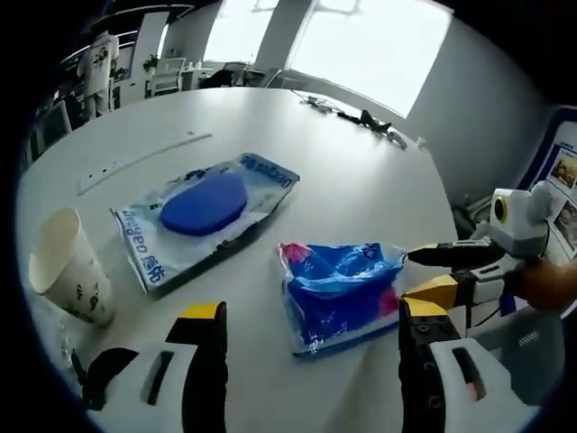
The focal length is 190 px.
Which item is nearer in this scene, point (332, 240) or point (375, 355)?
point (375, 355)

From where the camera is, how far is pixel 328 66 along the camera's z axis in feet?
5.823

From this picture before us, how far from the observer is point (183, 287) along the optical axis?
0.431 ft

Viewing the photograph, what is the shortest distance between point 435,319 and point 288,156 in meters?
0.337

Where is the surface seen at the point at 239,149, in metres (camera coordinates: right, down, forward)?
(-0.123, -0.133, 0.313)

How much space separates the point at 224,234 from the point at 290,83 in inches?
89.93

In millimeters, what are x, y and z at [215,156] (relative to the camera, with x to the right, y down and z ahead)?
(-152, -109, 276)

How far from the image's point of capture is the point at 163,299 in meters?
0.116

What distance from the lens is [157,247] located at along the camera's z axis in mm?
136

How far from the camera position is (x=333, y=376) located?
4.62 inches

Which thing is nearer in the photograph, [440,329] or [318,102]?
[440,329]

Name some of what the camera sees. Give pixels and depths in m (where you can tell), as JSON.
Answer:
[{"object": "long white strip", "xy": [136, 157]}, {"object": "blue disc", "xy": [203, 212], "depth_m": 0.175}, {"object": "crinkly blue packet", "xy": [338, 293], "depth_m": 0.146}, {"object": "bench", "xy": [361, 189], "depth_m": 0.342}, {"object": "paper cup", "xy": [68, 275]}]

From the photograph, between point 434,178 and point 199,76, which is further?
point 199,76

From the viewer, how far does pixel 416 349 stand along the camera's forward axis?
6.1 centimetres

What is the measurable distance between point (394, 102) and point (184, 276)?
235.1 centimetres

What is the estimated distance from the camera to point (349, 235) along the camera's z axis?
243 mm

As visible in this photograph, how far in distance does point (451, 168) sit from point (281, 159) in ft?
7.436

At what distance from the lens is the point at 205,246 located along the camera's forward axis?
0.153 m
